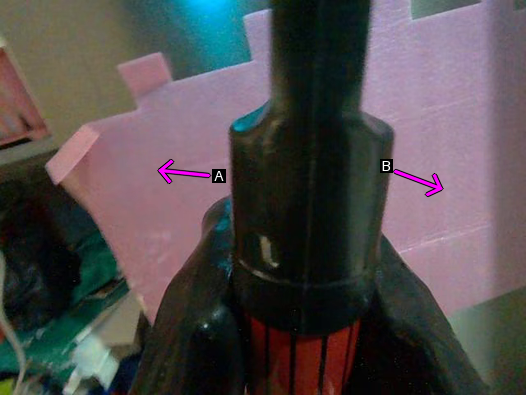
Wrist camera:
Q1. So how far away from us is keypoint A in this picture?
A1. 0.314 metres

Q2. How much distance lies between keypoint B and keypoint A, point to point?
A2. 0.304 metres

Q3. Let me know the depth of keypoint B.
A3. 0.373 metres

